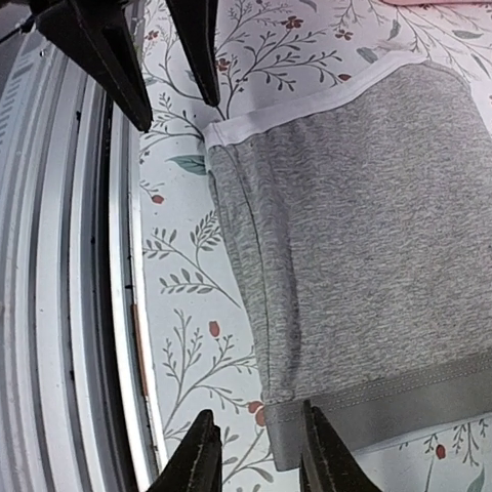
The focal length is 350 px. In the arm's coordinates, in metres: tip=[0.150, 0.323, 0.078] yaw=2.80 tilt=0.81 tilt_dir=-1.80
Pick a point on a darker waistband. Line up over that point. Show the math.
Darker waistband: at (438, 384)
Going straight down, the gripper lands at: (275, 403)
Offset right in the picture ~ 0.081 m
Offset up in the picture ~ 0.001 m
Picture right, in the arm's axes = (cos(yaw), sin(yaw)) = (cos(2.80), sin(2.80)) = (-0.942, 0.335)
Picture up, in the arm's axes = (-sin(yaw), cos(yaw)) = (-0.335, -0.942)
Move = offset right * picture right + offset up * picture up = 0.081 * (-0.942, 0.335) + 0.001 * (-0.335, -0.942) = (-0.077, 0.026) m
New position = tip + move = (0.150, 0.323) + (-0.077, 0.026) = (0.073, 0.349) m
Length of the move = sqrt((-0.077)**2 + 0.026**2) = 0.081 m
Lined up before moving (within 0.02 m)? 0.081 >= 0.02, so no
